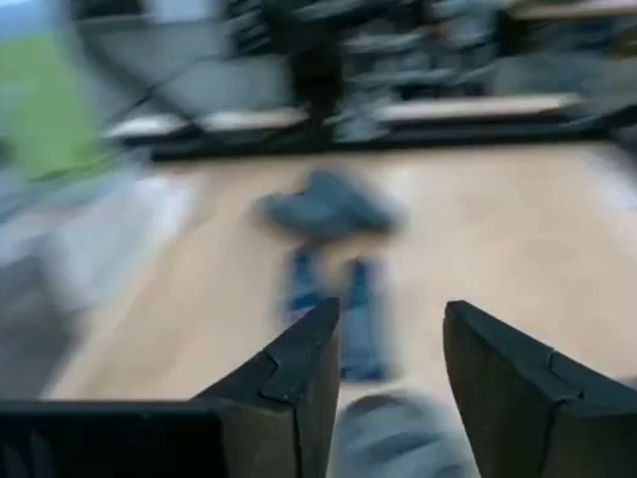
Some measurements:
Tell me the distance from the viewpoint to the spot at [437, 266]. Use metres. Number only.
0.363
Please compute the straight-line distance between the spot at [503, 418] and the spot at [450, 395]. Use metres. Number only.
0.210
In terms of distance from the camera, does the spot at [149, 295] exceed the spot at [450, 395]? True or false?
True.
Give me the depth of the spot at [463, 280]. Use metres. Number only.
0.345
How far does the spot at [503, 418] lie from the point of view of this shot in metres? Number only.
0.070
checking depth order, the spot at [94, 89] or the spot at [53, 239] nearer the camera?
spot at [53, 239]
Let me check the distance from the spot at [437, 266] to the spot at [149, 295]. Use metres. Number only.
0.246
